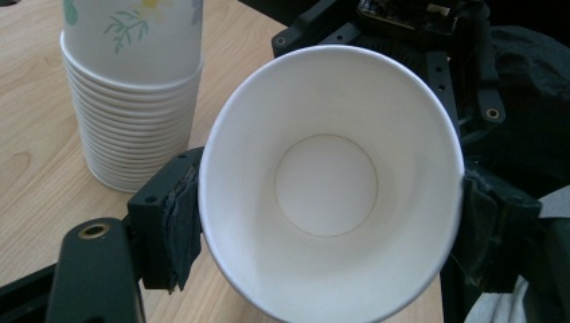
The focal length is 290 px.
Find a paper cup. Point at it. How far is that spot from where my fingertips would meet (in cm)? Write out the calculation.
Where the fingertips would meet: at (310, 166), depth ≈ 11.2 cm
Paper cup: at (328, 182), depth ≈ 13.3 cm
Ahead = object depth − fingertip depth = 13.3 − 11.2 = 2.1 cm
Right of the fingertips ≈ 1.0 cm
Down from the fingertips ≈ 0.7 cm
Straight-line distance = √(ahead² + right² + down²) = √(2.1² + 1.0² + 0.7²) = 2.4 cm
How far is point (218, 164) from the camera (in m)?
0.09
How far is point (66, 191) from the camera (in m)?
0.20
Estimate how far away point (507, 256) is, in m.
0.07
